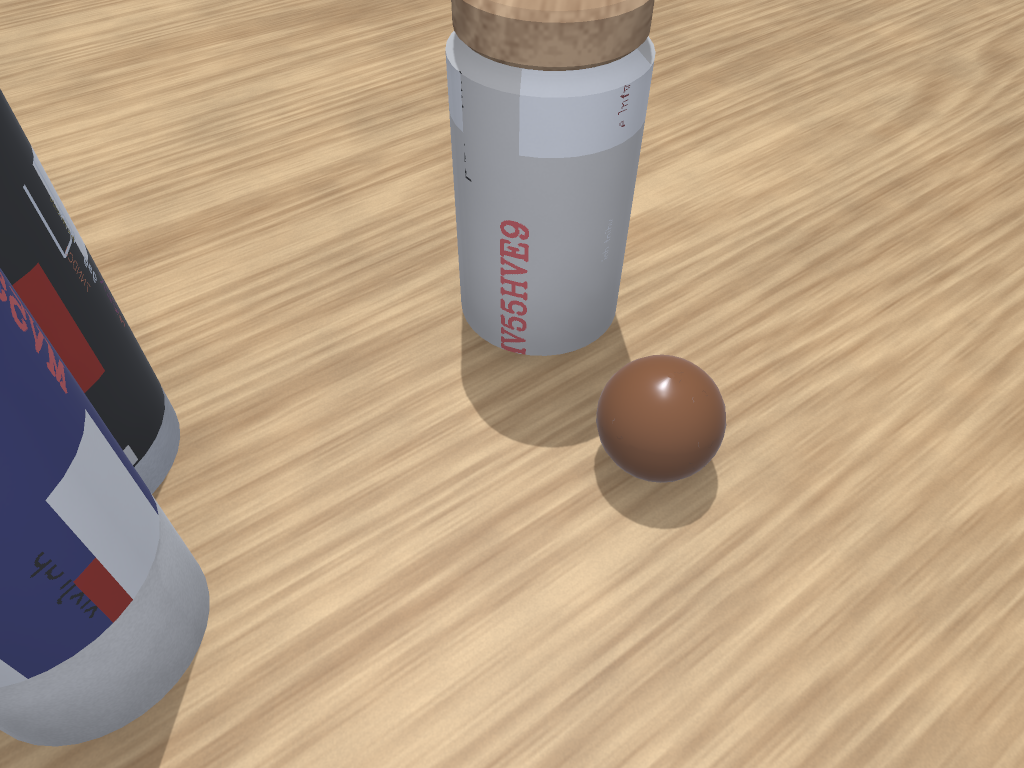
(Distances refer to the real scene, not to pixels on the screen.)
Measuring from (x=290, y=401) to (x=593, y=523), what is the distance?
4.52 inches

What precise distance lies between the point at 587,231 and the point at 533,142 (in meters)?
0.04

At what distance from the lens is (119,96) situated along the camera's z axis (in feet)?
1.32

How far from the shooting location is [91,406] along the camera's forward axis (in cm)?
15.6

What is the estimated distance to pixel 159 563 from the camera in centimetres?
17.5

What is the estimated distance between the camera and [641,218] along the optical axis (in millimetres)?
329

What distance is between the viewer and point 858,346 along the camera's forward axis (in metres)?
0.28

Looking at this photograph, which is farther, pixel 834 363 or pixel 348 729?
pixel 834 363

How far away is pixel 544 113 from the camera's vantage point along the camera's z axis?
7.62 inches

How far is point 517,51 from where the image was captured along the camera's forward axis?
0.18 metres

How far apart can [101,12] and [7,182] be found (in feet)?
1.33

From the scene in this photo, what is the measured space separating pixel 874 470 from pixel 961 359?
7.1cm

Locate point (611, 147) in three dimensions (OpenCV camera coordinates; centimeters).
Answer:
(2.8, -6.8, 20.7)

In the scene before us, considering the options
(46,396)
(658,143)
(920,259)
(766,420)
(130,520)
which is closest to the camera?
(46,396)

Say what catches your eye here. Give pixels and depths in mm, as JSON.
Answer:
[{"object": "jar", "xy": [545, 162], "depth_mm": 204}]

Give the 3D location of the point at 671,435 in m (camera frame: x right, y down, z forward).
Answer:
(0.046, 0.015, 0.207)

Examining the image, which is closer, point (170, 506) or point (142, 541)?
point (142, 541)

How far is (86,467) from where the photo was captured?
0.14m
